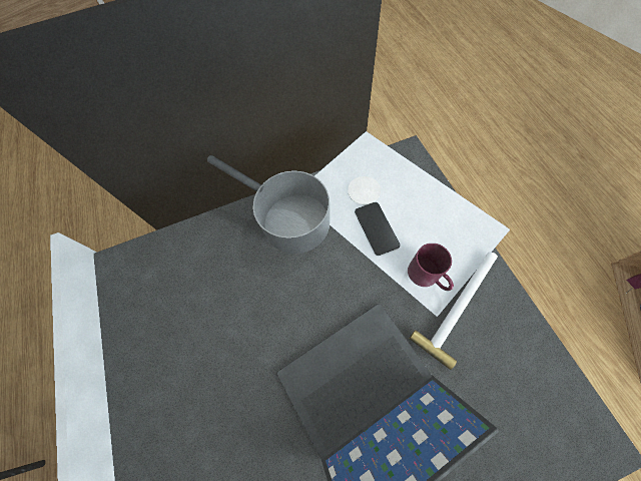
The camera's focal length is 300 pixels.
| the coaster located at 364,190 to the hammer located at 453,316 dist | 0.425 meters |
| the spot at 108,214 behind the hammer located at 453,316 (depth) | 1.170 meters |
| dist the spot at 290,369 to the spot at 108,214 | 1.791 meters |
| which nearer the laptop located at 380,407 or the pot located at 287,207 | the laptop |
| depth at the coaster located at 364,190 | 0.921 meters |
